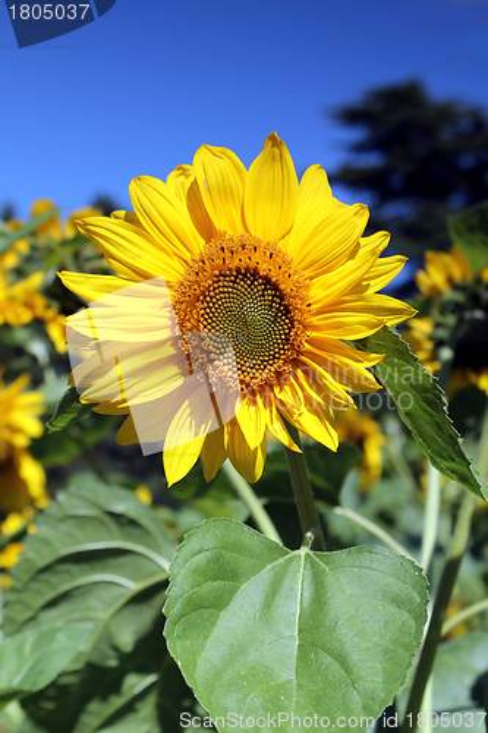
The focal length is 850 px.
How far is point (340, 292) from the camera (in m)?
0.370
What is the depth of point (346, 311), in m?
0.371
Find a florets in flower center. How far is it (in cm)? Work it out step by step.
Location: (245, 304)
Edges: (208, 242), (286, 371)
Size in pixels = sqrt((286 - 208)^2 + (371 - 242)^2) = 151 px
Physical size: about 6.9 cm
Distance from the camera = focal length * physical size / size in pixels = 850 * 6.9 / 151 = 38.8 cm
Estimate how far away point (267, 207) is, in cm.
37.2
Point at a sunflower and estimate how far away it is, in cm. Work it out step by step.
Location: (236, 301)
Edges: (119, 441), (336, 201)
Size in pixels = sqrt((336 - 119)^2 + (441 - 201)^2) = 324 px
Physical size: about 14.3 cm
Distance from the camera = focal length * physical size / size in pixels = 850 * 14.3 / 324 = 37.5 cm
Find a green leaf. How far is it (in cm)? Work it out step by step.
Location: (422, 408)
Edges: (377, 332), (485, 499)
Size in pixels = sqrt((485 - 377)^2 + (499 - 332)^2) = 199 px
Physical size: about 8.2 cm
Distance from the camera = focal length * physical size / size in pixels = 850 * 8.2 / 199 = 35.0 cm
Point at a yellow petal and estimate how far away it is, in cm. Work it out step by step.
Location: (271, 191)
Edges: (267, 239), (276, 134)
Size in pixels = sqrt((276 - 267)^2 + (239 - 134)^2) = 105 px
Physical size: about 4.6 cm
Distance from the camera = focal length * physical size / size in pixels = 850 * 4.6 / 105 = 37.2 cm
